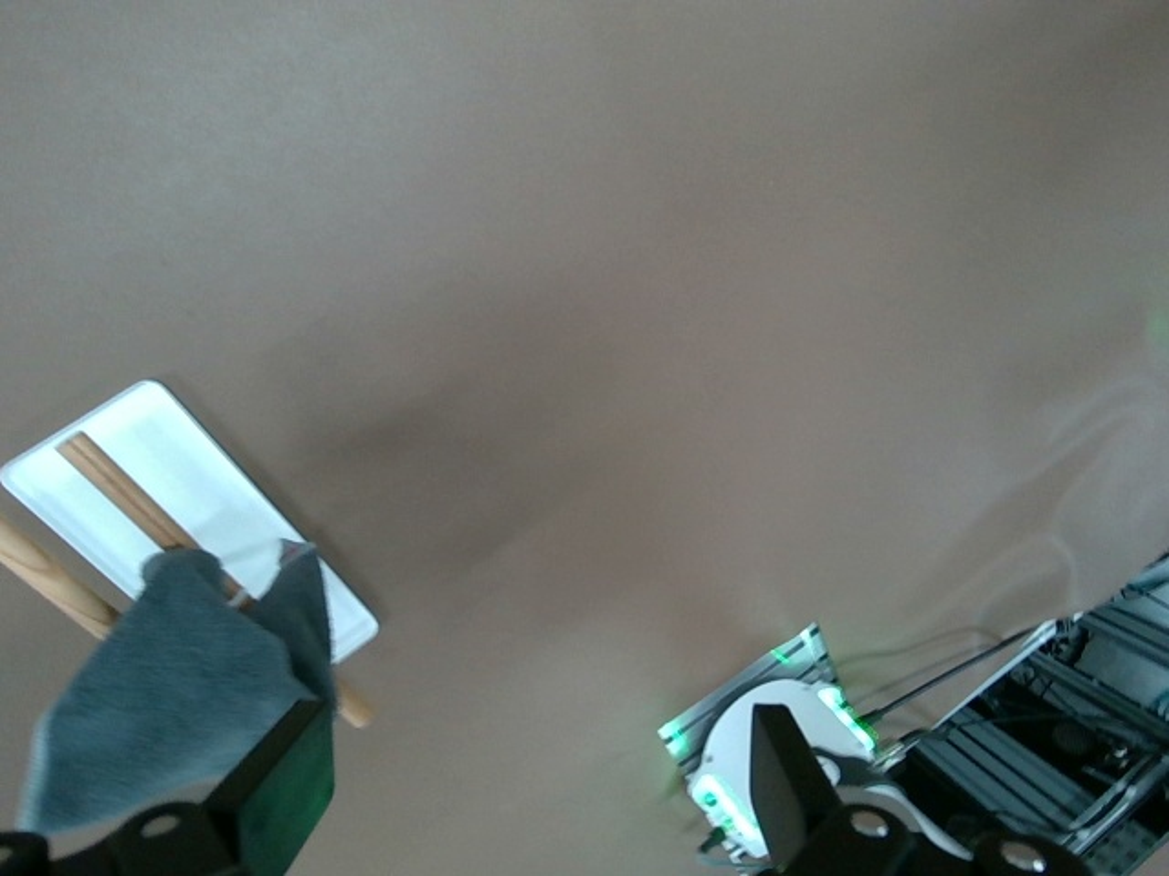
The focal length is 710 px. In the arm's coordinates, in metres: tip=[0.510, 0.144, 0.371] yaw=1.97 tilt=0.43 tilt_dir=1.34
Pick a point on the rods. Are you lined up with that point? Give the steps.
Rods: at (130, 497)
Where the gripper would land: (388, 375)
Offset right in the picture ≈ -0.144 m
Offset up in the picture ≈ -0.026 m
Picture right, in the arm's axes = (cos(yaw), sin(yaw)) = (cos(1.97), sin(1.97)) = (-0.389, 0.921)
Picture up, in the arm's axes = (-sin(yaw), cos(yaw)) = (-0.921, -0.389)
Move = offset right × picture right + offset up × picture up = -0.144 × (-0.389, 0.921) + (-0.026) × (-0.921, -0.389) = (0.080, -0.123) m
New position = tip + move = (0.510, 0.144) + (0.080, -0.123) = (0.590, 0.021) m
Length of the move = √(0.080² + (-0.123)²) = 0.147 m
Lined up (within 0.02 m)? 0.147 ≥ 0.02, so no
